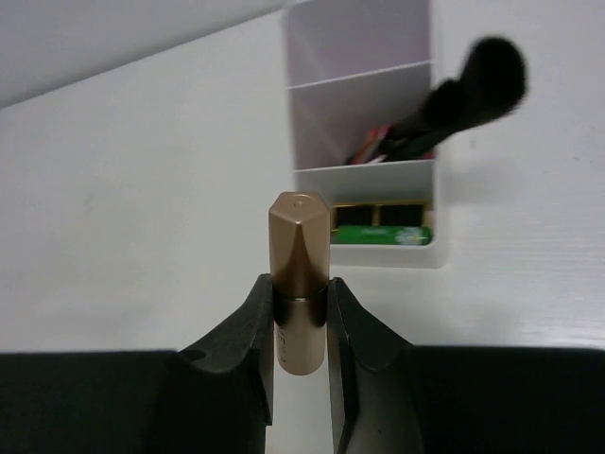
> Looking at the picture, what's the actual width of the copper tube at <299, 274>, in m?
0.020 m
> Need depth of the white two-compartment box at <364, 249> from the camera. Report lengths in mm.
243 mm
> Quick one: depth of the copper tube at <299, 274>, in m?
0.126 m
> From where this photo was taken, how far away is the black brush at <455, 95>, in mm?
168 mm
